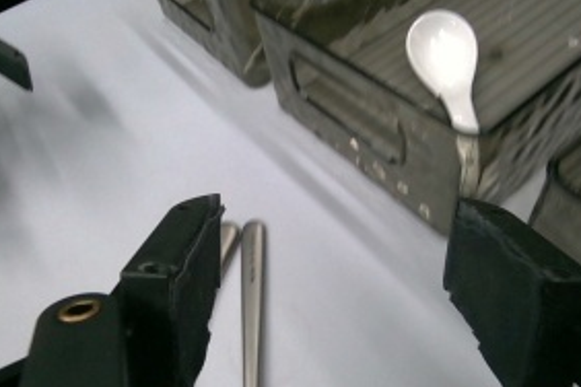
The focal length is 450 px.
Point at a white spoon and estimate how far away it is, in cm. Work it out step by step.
Position in the image: (439, 38)
Edges: (417, 72), (475, 71)
Size in the image = √((475 − 417)² + (72 − 71)²) = 58 px
True size ≈ 3.4 cm
Depth = focal length × true size ÷ size in the image = 450 × 3.4 ÷ 58 = 26.4 cm
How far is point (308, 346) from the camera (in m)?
0.20
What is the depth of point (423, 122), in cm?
17.6
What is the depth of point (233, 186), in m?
0.27
